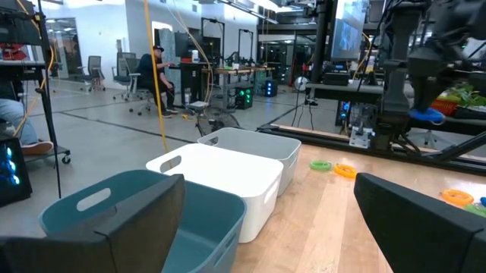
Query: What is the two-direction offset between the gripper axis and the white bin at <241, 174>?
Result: Left: 1.7 cm / down: 15.9 cm.
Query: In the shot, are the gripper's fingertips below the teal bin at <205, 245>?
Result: No.
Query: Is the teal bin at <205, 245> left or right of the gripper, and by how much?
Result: Left: 6.4 cm.
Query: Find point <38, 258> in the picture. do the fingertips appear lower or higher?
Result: Higher.
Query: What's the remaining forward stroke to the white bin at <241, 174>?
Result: Approximately 30.7 cm.
